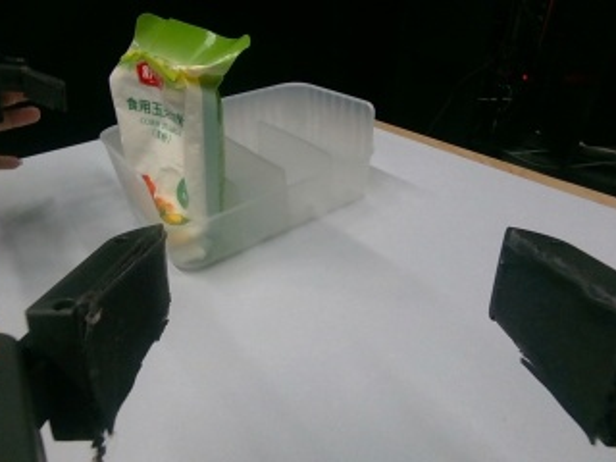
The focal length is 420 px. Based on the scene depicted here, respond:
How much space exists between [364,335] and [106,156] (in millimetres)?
441

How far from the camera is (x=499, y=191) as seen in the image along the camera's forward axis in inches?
17.72

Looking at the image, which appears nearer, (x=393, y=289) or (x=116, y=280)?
(x=116, y=280)

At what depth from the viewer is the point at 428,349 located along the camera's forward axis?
28.0 centimetres

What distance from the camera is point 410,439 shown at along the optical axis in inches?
9.01

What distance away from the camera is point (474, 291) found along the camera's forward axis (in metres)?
0.325

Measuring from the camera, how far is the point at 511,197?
440 mm

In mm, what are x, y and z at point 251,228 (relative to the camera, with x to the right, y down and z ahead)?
(-49, -2, 356)

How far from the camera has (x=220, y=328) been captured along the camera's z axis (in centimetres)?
29.6

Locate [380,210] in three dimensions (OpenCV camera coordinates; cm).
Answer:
(7.2, -2.0, 42.4)

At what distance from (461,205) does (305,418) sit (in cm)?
28.0

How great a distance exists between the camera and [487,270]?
13.59 inches

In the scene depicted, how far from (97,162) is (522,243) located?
0.563 metres

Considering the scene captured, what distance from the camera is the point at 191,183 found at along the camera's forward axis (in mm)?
321

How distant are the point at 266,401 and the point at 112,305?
0.655 ft

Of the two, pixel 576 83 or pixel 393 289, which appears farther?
pixel 576 83

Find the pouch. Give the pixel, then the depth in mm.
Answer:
(168, 126), 325 mm

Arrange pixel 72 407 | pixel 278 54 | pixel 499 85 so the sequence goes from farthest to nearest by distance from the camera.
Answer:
pixel 499 85
pixel 278 54
pixel 72 407
